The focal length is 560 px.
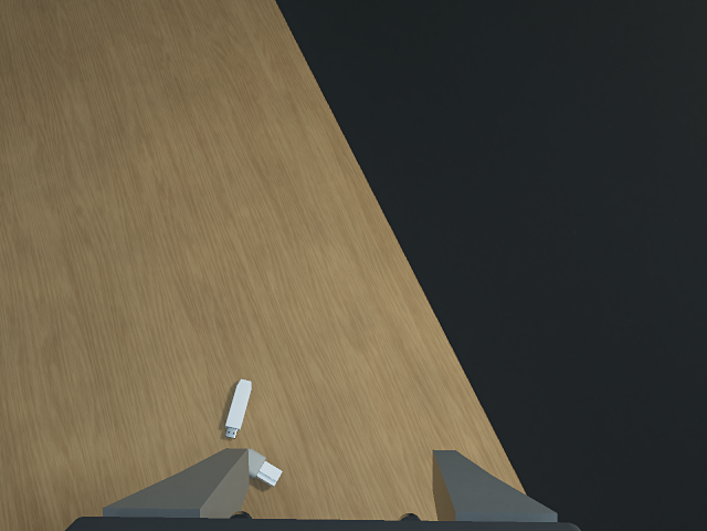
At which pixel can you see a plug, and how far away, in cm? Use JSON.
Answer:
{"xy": [262, 468], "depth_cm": 40.5}

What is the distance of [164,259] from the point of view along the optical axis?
1.566 feet

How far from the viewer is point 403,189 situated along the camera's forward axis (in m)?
1.136

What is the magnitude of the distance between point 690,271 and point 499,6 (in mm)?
434

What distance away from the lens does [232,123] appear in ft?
1.861

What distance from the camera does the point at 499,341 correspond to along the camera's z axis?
0.970 meters

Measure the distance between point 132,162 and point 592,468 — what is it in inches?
29.94

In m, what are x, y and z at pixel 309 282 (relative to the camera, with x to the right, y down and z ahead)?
(-0.039, 0.015, 0.501)

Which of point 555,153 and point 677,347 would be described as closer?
point 677,347

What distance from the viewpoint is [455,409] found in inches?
18.75

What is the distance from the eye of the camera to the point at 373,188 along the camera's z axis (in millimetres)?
1252

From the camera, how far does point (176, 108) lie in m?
0.558

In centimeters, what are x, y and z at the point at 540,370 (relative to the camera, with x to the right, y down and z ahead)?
(29.7, 16.6, 89.1)

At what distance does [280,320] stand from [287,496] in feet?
0.458

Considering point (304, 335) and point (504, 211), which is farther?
point (504, 211)

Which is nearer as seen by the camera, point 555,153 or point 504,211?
point 555,153

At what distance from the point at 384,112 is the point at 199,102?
61.6 centimetres

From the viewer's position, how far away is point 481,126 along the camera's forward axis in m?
0.876
